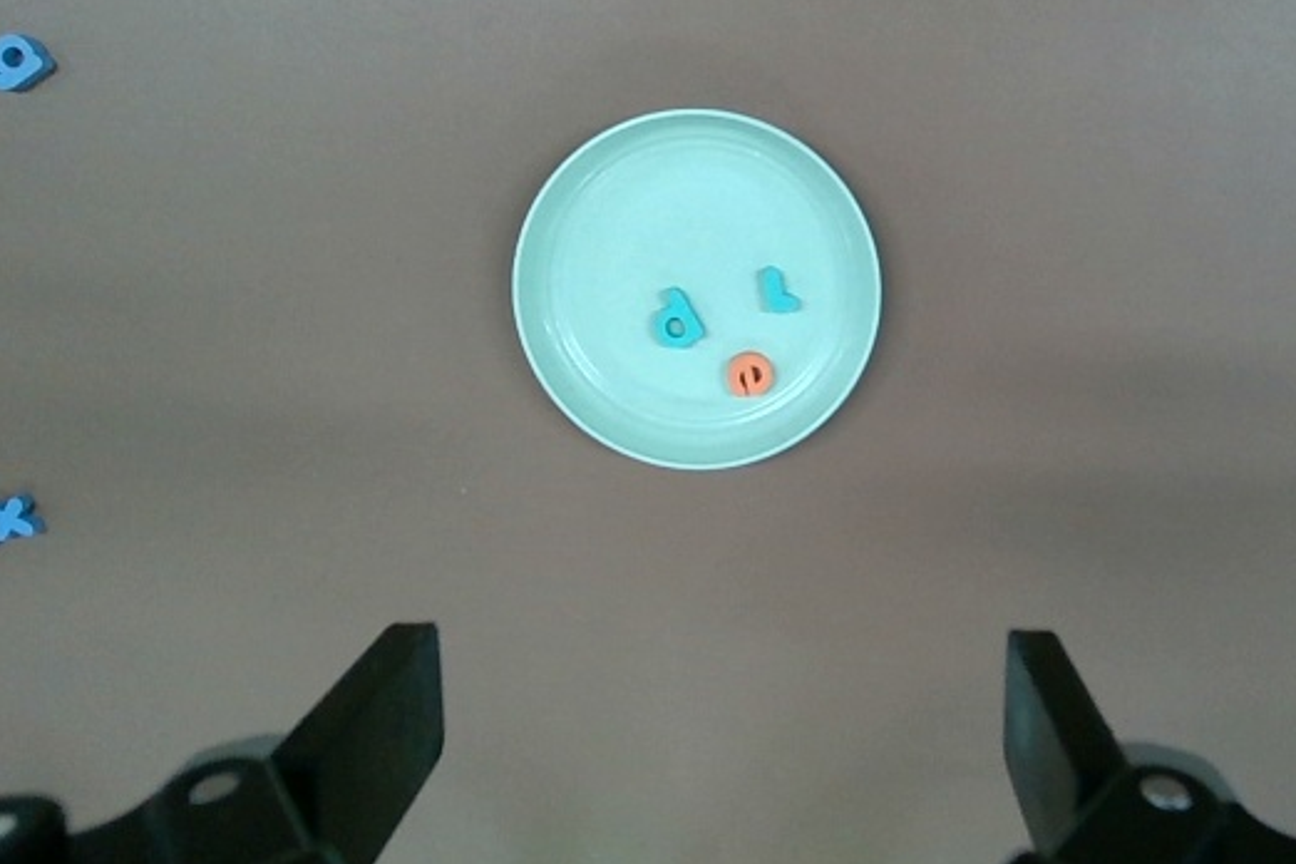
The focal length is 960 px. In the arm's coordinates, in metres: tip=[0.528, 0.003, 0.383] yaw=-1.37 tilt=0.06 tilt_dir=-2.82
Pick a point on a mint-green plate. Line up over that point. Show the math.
Mint-green plate: pixel (676, 199)
Going straight down, the gripper lands at: (764, 291)
Error right in the image ≈ -0.048 m
Error up in the image ≈ 0.052 m
Image right, in the arm's axes = (cos(yaw), sin(yaw)) = (cos(-1.37), sin(-1.37)) = (0.199, -0.980)
Image up, in the arm's axes = (-sin(yaw), cos(yaw)) = (0.980, 0.199)
Move = error right * image right + error up * image up = -0.048 * (0.199, -0.980) + 0.052 * (0.980, 0.199) = (0.041, 0.057) m
Goal = tip + move = (0.528, 0.003) + (0.041, 0.057) = (0.569, 0.060) m
Distance to move = sqrt(0.041^2 + 0.057^2) = 0.070 m
Lined up to begin with (within 0.02 m)? 0.070 >= 0.02, so no
